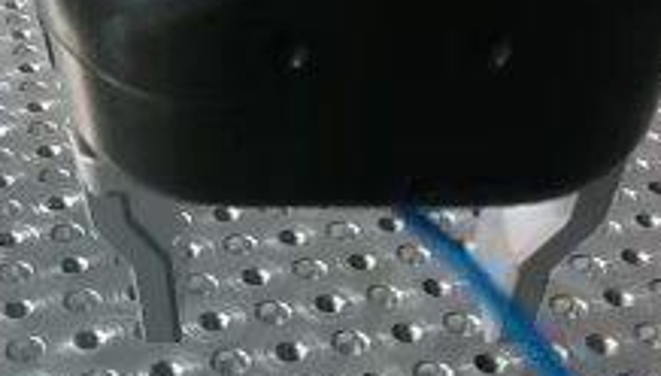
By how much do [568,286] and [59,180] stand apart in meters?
0.139

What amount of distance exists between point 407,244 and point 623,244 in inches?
2.29

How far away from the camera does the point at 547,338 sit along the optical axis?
21.5cm

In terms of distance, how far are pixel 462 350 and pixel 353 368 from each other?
26 millimetres

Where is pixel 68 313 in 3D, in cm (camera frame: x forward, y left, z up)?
(20.6, 6.0, -2.9)

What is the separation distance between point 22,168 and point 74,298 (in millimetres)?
62

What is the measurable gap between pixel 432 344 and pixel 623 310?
51 millimetres

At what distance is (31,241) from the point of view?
0.747 ft

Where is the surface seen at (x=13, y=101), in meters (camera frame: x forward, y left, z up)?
(0.289, 0.100, 0.027)

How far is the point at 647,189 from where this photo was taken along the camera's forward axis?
10.91 inches

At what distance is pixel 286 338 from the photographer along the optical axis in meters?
0.206

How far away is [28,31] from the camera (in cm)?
33.4

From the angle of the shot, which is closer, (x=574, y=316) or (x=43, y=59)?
(x=574, y=316)

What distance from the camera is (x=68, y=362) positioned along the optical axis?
192 millimetres

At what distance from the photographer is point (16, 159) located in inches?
10.22

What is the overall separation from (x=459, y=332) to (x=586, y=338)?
0.029 metres

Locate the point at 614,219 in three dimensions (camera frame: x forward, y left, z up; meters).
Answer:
(0.261, -0.078, -0.009)

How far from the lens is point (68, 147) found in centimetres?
26.9

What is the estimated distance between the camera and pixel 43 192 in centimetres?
24.7
